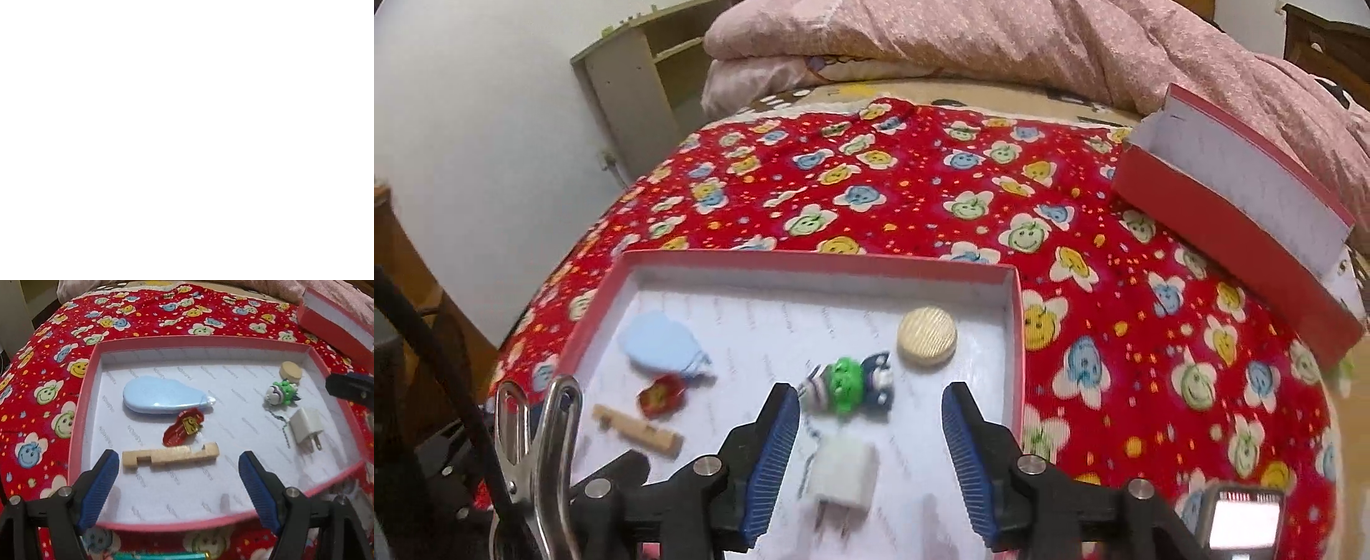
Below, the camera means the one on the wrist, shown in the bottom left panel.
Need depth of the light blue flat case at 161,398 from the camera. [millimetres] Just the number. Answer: 169
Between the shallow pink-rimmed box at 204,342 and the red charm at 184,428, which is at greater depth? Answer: shallow pink-rimmed box
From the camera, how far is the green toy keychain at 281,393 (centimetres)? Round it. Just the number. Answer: 18
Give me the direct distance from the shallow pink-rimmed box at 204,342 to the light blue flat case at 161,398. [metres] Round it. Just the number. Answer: 0.09
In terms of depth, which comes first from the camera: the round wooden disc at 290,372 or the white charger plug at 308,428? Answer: white charger plug
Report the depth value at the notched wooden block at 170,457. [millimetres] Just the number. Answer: 141
